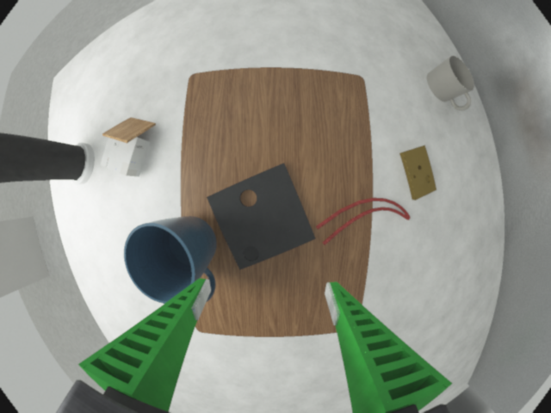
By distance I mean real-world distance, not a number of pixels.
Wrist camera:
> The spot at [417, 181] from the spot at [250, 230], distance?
301mm
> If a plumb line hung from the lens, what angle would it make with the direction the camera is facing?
4°
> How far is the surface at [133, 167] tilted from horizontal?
89°
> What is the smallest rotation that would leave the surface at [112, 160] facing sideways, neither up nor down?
90°
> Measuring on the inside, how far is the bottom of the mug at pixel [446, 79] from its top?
76mm
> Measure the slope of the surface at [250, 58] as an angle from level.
0°
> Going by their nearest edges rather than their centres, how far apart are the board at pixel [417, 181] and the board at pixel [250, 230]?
195mm
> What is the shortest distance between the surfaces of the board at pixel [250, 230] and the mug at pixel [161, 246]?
14mm
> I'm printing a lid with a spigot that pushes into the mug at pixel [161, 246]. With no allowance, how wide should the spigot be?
91mm
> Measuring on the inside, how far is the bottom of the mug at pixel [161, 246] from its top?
109mm
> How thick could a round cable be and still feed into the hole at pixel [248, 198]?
25mm
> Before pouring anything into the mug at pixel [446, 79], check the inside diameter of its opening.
78mm
